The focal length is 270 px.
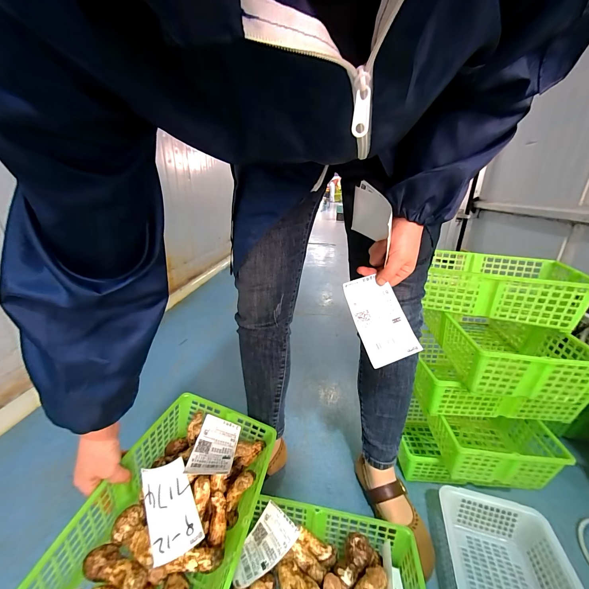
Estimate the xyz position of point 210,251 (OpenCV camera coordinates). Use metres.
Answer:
(-0.740, -0.378, 2.383)

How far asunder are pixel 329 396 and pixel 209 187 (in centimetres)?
216.3

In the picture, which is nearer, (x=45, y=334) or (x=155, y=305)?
(x=45, y=334)

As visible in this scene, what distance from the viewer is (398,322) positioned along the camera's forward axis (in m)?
0.403

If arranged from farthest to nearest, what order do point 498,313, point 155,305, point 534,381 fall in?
point 498,313 > point 534,381 > point 155,305

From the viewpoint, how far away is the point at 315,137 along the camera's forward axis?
0.736ft

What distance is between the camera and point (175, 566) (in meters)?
0.381

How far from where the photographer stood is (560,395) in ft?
1.589

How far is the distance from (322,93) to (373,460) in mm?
651

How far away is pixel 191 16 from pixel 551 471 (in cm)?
81.0

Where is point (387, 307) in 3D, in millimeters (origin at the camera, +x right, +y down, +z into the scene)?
(143, 20, 413)

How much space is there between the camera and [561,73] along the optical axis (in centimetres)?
27.2

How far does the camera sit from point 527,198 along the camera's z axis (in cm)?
174.9

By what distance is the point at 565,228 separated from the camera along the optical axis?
58.02 inches

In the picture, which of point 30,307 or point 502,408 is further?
point 502,408

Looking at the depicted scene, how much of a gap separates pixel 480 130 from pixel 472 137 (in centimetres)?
1.2

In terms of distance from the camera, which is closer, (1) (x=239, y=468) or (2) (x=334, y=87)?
(2) (x=334, y=87)

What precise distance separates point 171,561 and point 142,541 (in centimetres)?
5.3

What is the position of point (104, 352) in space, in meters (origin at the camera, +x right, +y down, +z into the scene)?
(-0.228, 0.069, 0.323)

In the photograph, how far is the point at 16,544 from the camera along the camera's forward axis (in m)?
0.572

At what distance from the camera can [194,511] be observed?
1.413ft

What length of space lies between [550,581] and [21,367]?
145.7cm

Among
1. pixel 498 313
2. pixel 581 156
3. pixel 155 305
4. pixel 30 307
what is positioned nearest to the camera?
pixel 30 307
